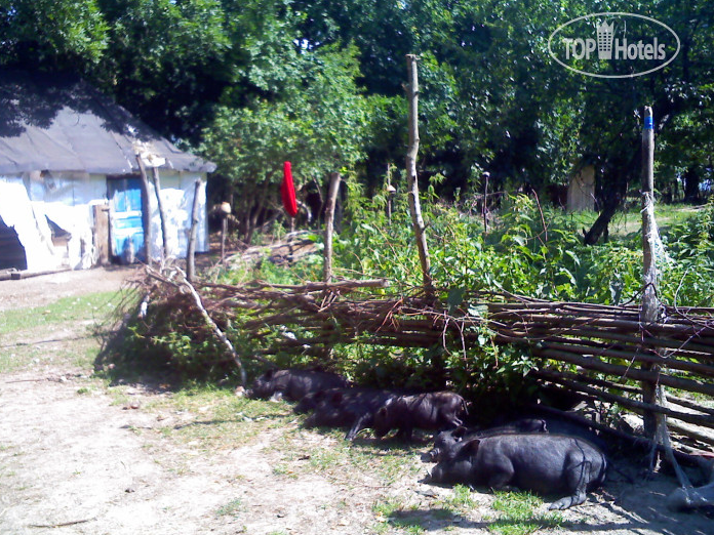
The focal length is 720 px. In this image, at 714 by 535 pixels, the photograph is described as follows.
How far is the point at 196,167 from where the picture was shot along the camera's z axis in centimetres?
1593

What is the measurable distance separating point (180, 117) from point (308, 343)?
38.8 ft

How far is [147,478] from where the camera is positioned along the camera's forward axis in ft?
16.0

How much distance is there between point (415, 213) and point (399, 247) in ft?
5.04

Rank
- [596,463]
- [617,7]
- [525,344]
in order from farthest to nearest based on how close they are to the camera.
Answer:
[617,7]
[525,344]
[596,463]

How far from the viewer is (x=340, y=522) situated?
164 inches

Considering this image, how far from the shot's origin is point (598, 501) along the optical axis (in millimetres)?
4324

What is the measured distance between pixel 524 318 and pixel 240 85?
12.7 metres

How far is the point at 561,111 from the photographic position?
14782mm

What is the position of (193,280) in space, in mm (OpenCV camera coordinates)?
(-1723, 135, 7590)

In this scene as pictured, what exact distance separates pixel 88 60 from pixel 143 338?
10.1 metres

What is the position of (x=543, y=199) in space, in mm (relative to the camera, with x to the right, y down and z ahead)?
(3544, -1299, 13767)

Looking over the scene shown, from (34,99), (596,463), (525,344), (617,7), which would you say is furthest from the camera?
(34,99)

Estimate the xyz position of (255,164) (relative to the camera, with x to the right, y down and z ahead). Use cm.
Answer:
(-220, -225, 1573)

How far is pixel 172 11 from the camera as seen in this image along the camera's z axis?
14.4 metres

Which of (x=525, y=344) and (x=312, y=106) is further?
(x=312, y=106)

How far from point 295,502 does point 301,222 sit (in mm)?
14725

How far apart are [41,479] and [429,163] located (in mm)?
15022

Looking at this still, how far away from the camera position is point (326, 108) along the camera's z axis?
16.2 metres

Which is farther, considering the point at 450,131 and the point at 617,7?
the point at 450,131

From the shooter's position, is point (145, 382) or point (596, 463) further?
point (145, 382)

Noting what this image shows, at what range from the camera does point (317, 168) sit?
16232 mm

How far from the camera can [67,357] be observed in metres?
7.92
